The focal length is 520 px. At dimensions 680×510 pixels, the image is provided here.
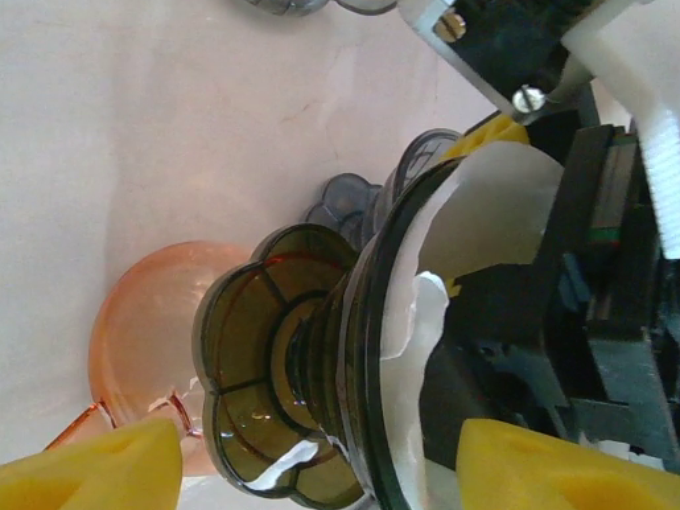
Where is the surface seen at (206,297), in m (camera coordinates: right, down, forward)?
(-0.043, 0.014, 0.166)

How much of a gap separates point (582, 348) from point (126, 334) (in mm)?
178

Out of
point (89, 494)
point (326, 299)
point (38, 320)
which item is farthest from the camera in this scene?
point (38, 320)

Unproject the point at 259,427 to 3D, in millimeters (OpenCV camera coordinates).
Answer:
(-25, 54, 160)

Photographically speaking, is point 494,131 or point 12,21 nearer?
point 494,131

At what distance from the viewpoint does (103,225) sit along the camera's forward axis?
22.6 centimetres

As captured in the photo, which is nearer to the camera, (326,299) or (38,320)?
(326,299)

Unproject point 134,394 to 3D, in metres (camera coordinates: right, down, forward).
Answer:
(-0.088, 0.060, 0.217)

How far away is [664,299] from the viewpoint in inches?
4.17

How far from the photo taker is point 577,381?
0.363ft

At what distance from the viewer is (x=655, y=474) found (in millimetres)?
72

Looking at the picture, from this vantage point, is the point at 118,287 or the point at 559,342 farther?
the point at 118,287

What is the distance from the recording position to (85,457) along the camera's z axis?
73 millimetres

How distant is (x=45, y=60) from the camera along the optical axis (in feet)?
0.718

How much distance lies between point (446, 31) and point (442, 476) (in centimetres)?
9.1

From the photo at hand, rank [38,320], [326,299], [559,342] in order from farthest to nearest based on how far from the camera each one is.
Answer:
[38,320], [326,299], [559,342]

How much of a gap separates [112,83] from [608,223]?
220mm

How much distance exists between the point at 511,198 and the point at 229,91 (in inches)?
7.95

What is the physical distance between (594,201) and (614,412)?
45 mm

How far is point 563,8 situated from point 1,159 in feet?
0.686

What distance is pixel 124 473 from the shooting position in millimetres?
69

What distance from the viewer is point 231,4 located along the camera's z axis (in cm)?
29.3

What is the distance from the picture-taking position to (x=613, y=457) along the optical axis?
0.252 feet
